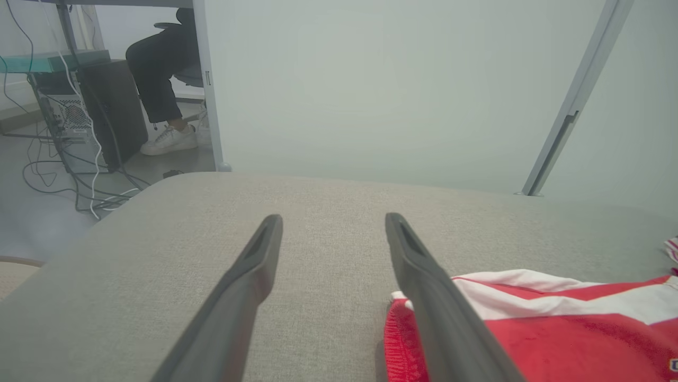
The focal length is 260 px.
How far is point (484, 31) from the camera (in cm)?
63.0
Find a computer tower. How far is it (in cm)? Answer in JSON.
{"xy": [104, 84], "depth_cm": 102.1}
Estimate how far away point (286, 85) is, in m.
0.71
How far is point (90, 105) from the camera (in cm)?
96.9
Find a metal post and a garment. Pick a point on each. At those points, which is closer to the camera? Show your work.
Metal post: at (613, 28), depth ≈ 61.3 cm
Garment: at (161, 54), depth ≈ 130.6 cm
Depths: 61.3 < 130.6
Answer: metal post
